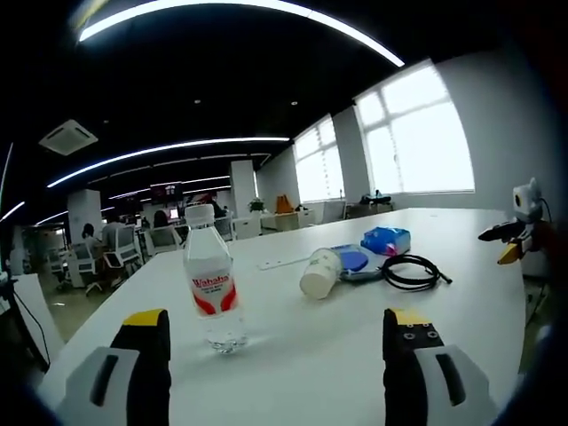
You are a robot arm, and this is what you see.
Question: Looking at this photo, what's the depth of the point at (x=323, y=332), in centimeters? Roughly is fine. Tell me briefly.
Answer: The depth of the point at (x=323, y=332) is 22 cm.

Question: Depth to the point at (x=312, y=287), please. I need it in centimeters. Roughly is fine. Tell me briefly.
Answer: From where the picture was taken, the point at (x=312, y=287) is about 31 cm away.

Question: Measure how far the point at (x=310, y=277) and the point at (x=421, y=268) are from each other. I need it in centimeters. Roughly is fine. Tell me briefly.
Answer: The point at (x=310, y=277) and the point at (x=421, y=268) sit about 28 cm from each other.

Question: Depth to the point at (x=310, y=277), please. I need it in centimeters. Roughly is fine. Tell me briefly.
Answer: The camera sees the point at (x=310, y=277) at a depth of 31 cm.

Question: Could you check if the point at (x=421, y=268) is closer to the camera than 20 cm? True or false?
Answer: false

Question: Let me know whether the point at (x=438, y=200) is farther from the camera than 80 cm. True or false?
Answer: true

